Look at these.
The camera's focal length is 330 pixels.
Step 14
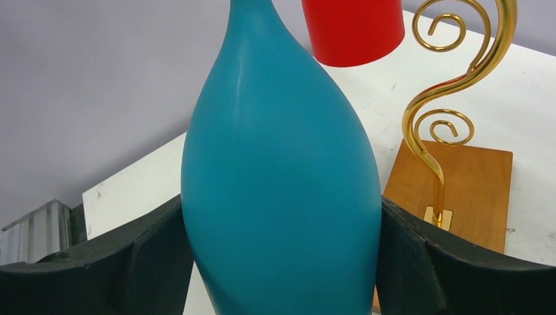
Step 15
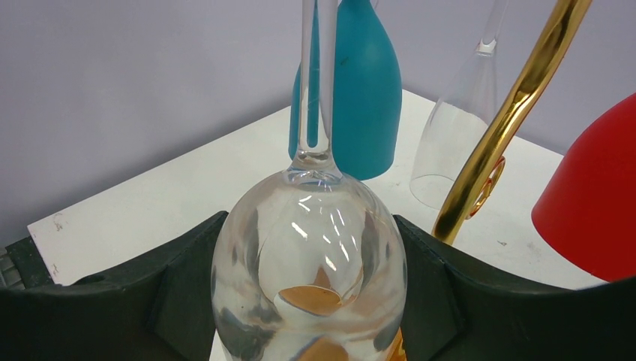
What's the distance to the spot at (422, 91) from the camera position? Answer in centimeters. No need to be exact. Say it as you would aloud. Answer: seventy-three centimetres
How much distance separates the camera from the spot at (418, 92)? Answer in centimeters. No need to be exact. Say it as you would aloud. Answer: seventy-three centimetres
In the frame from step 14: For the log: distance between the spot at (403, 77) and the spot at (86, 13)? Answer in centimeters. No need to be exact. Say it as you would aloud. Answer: forty-seven centimetres
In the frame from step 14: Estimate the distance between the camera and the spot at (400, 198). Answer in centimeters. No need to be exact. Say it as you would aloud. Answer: thirty-five centimetres
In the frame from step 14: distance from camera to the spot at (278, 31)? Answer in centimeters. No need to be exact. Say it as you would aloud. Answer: nine centimetres
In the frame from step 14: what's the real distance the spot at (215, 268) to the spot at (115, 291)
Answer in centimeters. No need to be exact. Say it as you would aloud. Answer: three centimetres
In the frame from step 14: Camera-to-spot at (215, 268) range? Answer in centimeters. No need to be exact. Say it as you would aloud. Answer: ten centimetres
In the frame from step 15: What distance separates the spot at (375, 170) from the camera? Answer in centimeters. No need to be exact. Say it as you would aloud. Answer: twenty-three centimetres
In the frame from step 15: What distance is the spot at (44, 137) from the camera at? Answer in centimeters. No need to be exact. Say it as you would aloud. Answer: thirty-nine centimetres
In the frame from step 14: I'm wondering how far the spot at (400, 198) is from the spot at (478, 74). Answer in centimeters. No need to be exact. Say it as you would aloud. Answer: nineteen centimetres
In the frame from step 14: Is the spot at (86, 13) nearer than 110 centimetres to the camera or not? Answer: yes
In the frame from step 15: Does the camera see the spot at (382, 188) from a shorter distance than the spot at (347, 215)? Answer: no
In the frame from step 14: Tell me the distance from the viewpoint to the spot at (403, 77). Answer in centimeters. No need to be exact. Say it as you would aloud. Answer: fifty-two centimetres
